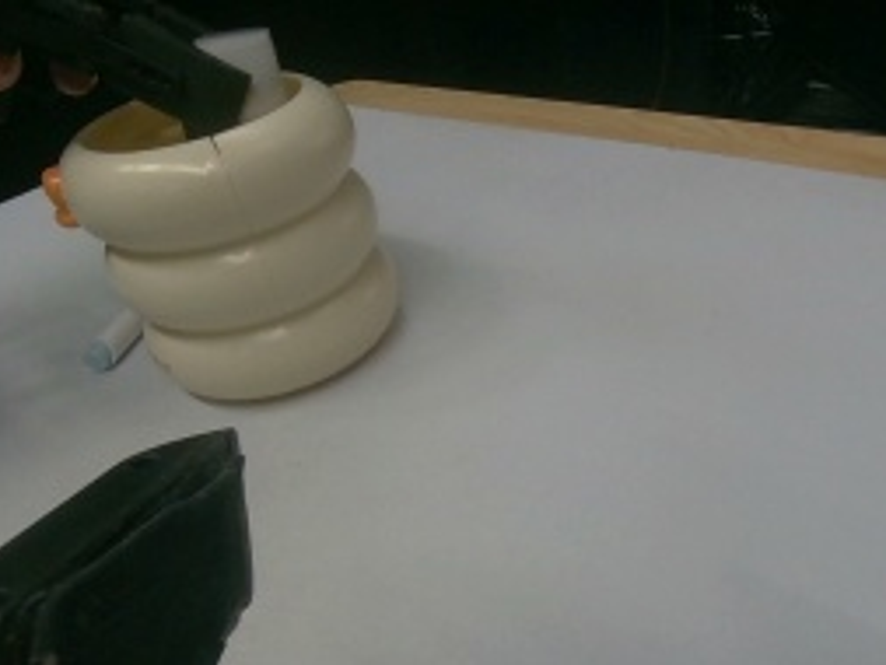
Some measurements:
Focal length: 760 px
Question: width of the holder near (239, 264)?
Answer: 9.6 centimetres

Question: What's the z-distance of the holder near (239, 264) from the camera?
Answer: 25.6 centimetres

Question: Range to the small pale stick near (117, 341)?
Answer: 33.2 centimetres

